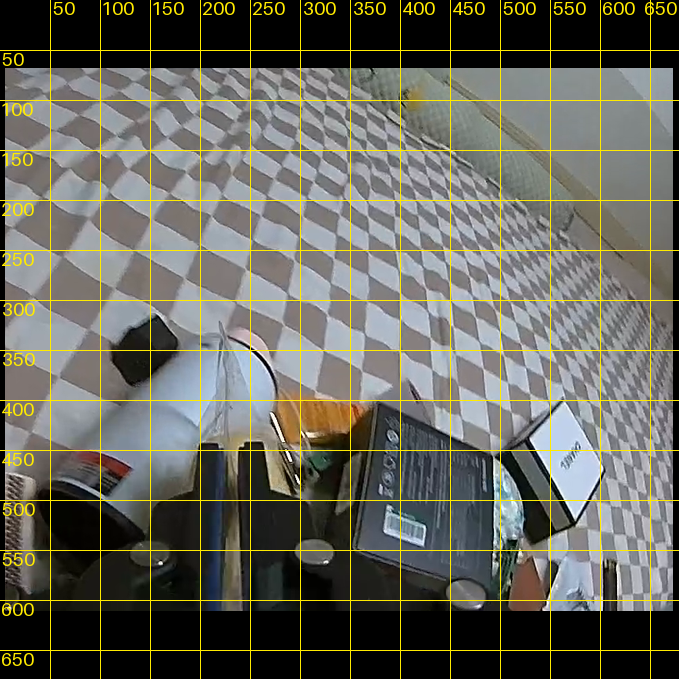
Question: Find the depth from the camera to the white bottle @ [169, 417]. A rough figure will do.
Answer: roughly 196mm

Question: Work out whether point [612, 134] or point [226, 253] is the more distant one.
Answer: point [612, 134]

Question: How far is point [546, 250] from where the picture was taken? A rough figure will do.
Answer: roughly 910mm

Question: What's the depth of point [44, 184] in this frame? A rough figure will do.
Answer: roughly 278mm

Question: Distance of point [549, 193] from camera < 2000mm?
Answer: yes

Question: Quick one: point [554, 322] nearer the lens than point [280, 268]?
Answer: no

